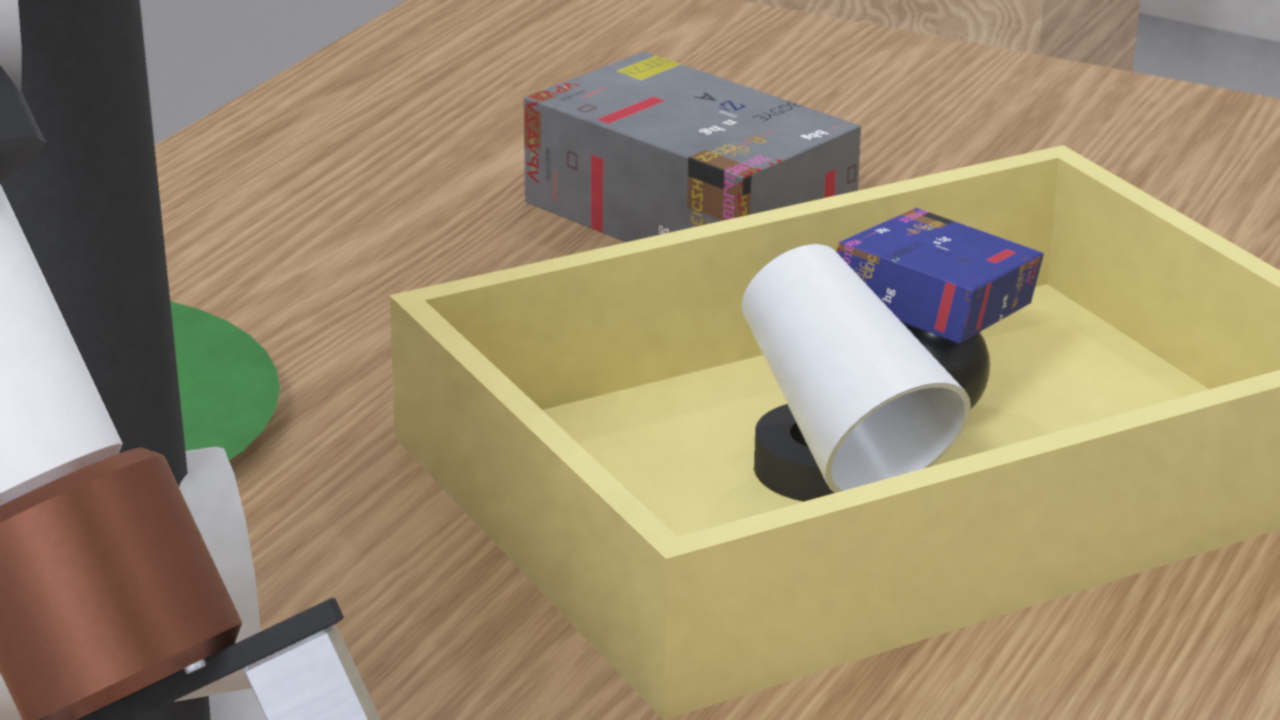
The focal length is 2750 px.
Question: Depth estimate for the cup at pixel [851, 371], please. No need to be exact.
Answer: Roughly 4 feet.

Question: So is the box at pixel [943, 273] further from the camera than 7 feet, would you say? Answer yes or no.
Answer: No.

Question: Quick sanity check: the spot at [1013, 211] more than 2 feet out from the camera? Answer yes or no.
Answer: Yes.

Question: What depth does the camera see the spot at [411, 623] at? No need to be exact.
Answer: Roughly 4 feet.

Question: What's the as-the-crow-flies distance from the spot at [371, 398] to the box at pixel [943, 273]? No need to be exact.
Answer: Roughly 1 foot.

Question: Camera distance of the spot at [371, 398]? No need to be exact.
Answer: Roughly 4 feet.

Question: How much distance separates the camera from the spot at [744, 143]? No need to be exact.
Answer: Roughly 5 feet.

